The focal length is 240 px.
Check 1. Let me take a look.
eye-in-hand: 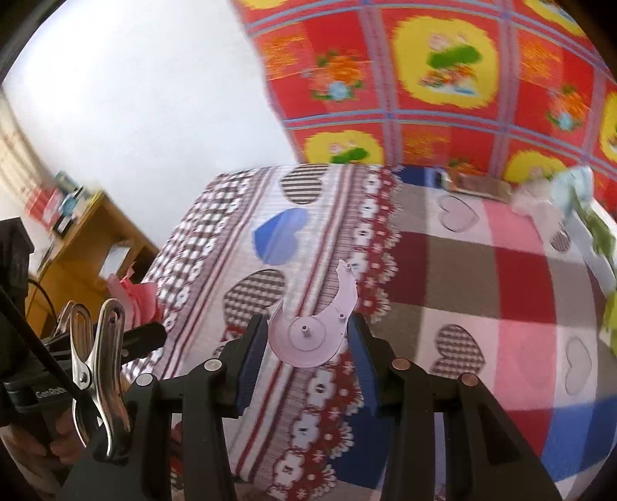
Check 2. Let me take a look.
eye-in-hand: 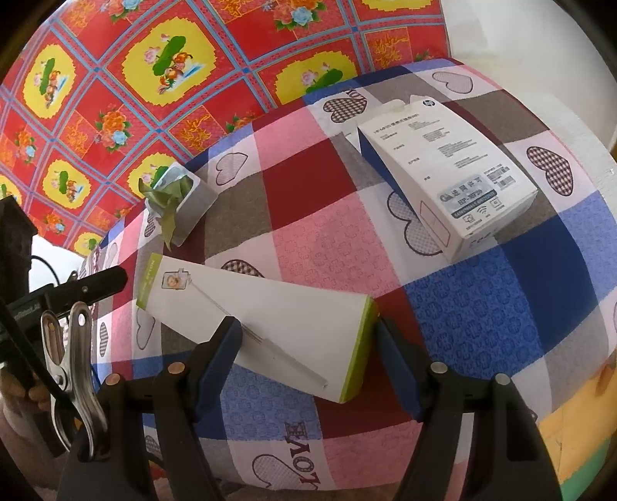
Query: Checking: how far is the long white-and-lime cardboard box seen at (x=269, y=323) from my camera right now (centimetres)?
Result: about 11.8 centimeters
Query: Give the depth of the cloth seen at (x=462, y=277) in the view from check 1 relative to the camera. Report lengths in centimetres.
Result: about 18.4 centimeters
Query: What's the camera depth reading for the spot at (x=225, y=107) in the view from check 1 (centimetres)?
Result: about 29.1 centimeters
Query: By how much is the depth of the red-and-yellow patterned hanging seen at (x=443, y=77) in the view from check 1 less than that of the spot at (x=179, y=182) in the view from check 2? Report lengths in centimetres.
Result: 9.0 centimeters
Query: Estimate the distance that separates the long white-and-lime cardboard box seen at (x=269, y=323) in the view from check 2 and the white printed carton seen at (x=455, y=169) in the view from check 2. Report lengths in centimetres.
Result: about 13.7 centimeters
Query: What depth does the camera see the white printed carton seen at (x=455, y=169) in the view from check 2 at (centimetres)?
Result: about 11.5 centimeters
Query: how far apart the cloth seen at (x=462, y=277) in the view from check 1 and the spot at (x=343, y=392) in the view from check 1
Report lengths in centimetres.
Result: about 14.5 centimeters
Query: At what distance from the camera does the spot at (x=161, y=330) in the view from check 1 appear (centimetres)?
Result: about 13.1 centimeters
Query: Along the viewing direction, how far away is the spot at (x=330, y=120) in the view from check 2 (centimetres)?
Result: about 21.8 centimeters
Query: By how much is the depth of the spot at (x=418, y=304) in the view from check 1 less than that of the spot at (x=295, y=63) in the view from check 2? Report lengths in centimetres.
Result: 3.6 centimeters
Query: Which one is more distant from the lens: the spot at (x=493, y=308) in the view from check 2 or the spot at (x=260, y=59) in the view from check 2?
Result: the spot at (x=260, y=59) in the view from check 2
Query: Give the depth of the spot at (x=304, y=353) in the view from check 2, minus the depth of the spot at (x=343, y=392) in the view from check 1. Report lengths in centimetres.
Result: -5.6 centimeters
